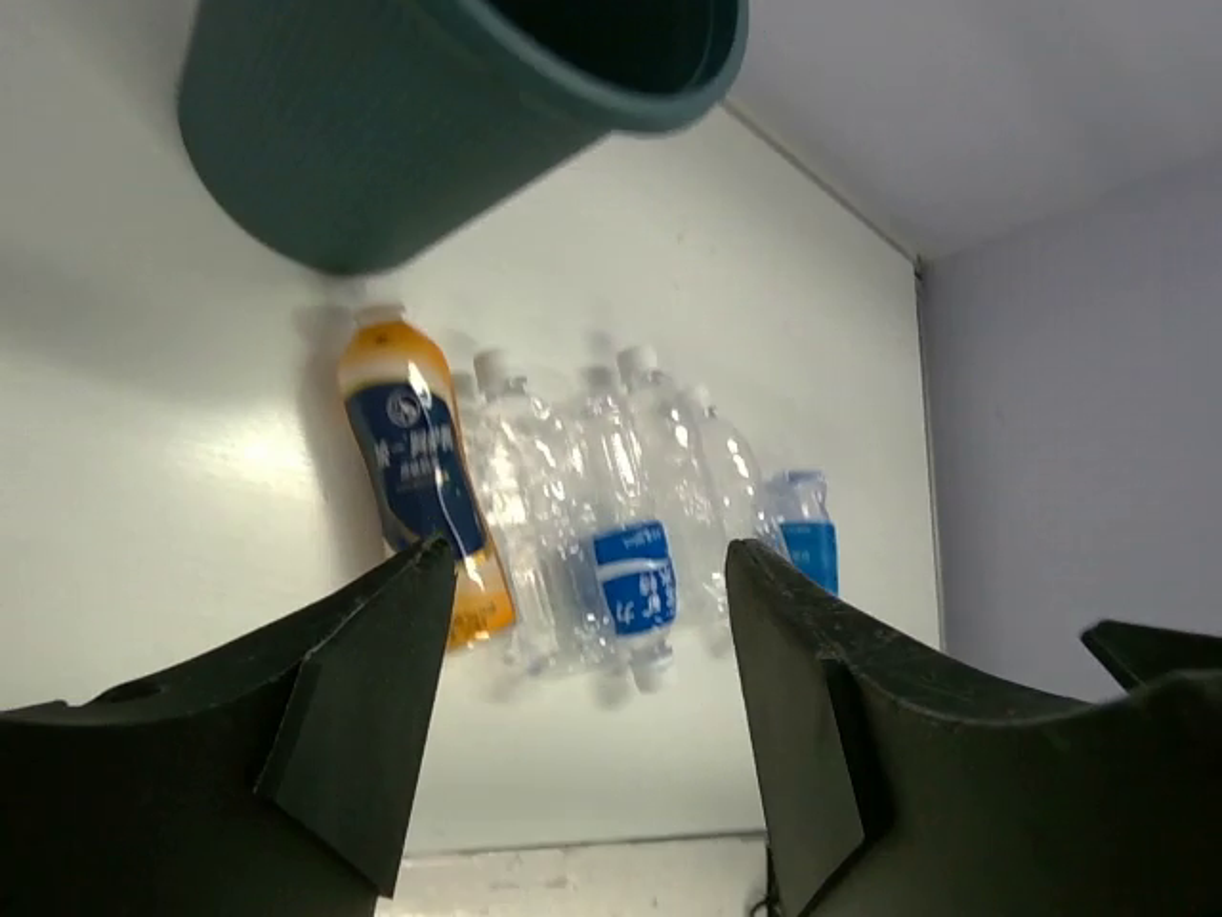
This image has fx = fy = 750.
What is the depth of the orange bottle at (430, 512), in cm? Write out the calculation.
Actual size ~ 19.4 cm
Endpoints: (375, 309), (467, 644)
Size in pixels = sqrt((467 - 375)**2 + (644 - 309)**2) = 347 px
Distance = focal length * actual size / size in pixels = 750 * 19.4 / 347 = 41.9 cm
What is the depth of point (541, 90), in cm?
26.9
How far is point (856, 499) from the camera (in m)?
0.793
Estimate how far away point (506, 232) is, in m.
0.542
